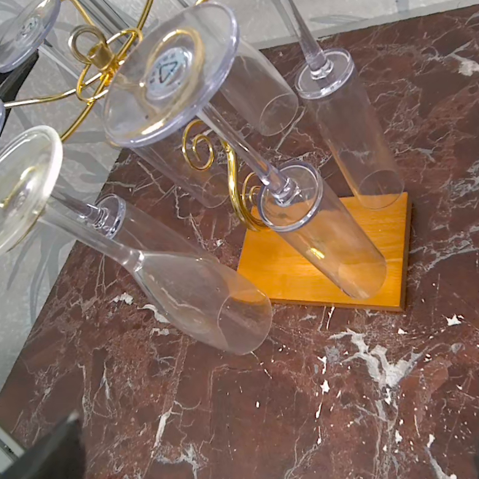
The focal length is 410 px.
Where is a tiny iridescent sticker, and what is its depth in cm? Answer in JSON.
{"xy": [169, 66], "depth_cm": 17.7}
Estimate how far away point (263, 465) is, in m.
0.426
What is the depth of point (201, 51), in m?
0.169
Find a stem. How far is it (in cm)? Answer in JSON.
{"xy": [317, 53], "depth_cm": 29.2}
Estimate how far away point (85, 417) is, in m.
0.588
